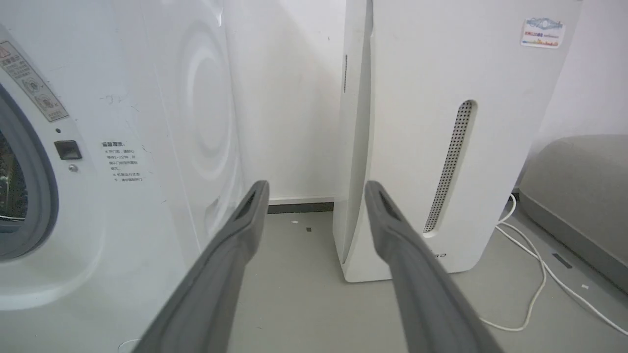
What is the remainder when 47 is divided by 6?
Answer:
The remainder is 5
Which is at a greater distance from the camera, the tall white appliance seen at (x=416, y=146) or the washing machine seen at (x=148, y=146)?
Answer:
The tall white appliance is more distant.
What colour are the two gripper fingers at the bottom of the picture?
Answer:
The gripper fingers are grey.
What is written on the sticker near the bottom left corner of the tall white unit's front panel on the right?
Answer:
The sticker is near the top right of that front panel, not the bottom left.
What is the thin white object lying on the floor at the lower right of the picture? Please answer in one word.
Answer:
Cable
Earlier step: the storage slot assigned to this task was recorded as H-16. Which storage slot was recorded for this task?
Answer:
Slot H-16
